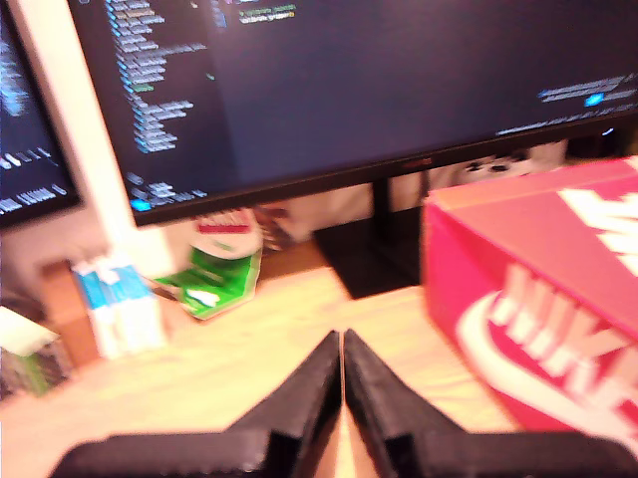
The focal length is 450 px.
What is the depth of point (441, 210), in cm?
35.4
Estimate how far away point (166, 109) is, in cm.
38.5
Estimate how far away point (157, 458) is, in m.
0.055
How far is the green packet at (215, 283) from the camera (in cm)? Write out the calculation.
Real size: about 11.9 cm
Opposite edges: (155, 282), (255, 285)
Size in the image = sqrt((255 - 155)^2 + (285 - 282)^2) = 100 px
Depth = focal length * real size / size in the image = 450 * 11.9 / 100 = 53.5 cm
